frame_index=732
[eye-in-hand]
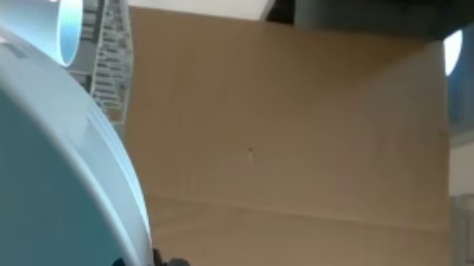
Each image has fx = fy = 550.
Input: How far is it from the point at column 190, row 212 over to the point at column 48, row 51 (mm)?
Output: About 773 mm
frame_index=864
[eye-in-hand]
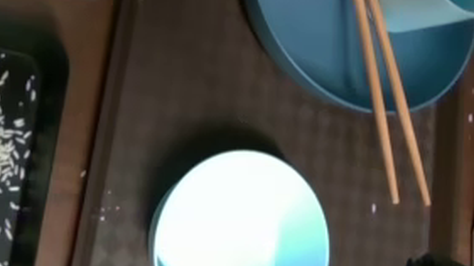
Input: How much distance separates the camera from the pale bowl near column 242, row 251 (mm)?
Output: About 389 mm
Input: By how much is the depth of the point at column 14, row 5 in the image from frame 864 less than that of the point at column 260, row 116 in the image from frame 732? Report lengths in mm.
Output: 854 mm
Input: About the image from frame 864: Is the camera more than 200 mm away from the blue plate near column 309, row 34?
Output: Yes
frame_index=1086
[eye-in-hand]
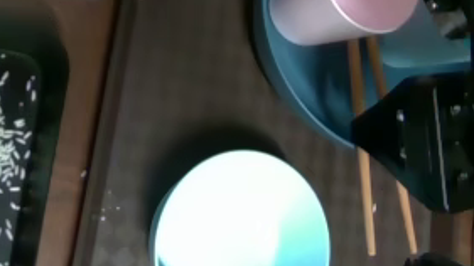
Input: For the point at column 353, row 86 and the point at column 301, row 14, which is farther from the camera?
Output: The point at column 353, row 86
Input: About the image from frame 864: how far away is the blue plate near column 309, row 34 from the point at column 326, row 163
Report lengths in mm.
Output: About 100 mm
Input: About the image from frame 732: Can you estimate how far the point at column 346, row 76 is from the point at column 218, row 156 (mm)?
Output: About 327 mm
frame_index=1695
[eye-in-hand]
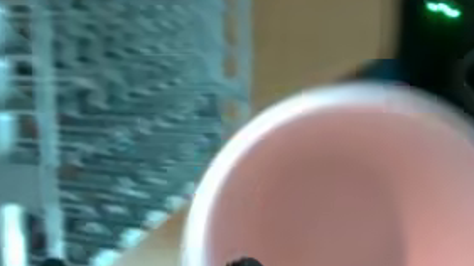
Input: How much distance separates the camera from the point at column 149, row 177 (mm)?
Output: About 674 mm
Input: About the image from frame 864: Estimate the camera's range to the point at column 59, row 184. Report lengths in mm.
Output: About 339 mm
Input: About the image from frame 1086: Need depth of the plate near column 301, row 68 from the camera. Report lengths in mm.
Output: About 423 mm
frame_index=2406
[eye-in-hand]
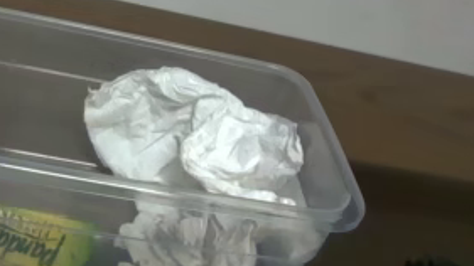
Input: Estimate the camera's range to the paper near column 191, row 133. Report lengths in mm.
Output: About 316 mm
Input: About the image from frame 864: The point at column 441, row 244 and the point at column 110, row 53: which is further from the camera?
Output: The point at column 441, row 244
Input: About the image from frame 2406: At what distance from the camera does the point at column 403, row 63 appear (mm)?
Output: About 681 mm
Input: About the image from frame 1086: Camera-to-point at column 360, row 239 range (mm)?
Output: About 441 mm
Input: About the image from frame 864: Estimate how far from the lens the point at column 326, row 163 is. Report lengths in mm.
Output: About 434 mm
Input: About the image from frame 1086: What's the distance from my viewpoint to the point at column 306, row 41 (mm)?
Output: About 405 mm
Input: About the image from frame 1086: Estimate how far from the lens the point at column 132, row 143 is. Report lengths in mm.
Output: About 362 mm
